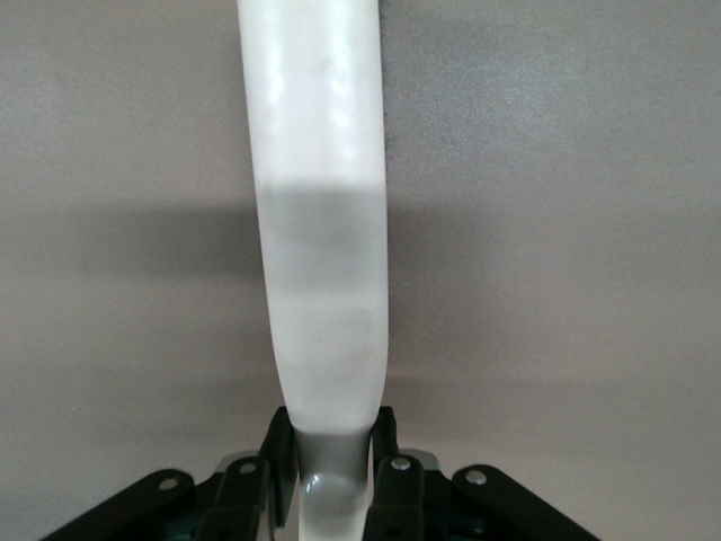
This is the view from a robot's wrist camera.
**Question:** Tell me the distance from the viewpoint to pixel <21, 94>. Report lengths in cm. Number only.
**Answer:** 16.5

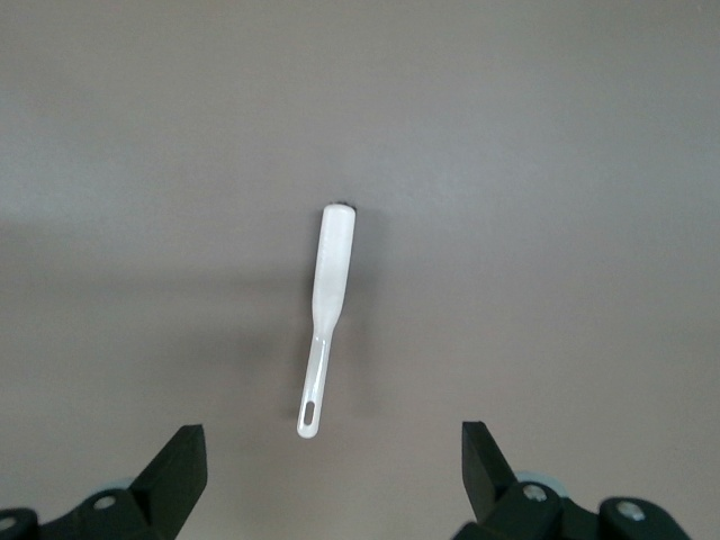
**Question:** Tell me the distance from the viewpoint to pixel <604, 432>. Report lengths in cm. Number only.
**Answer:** 58.7

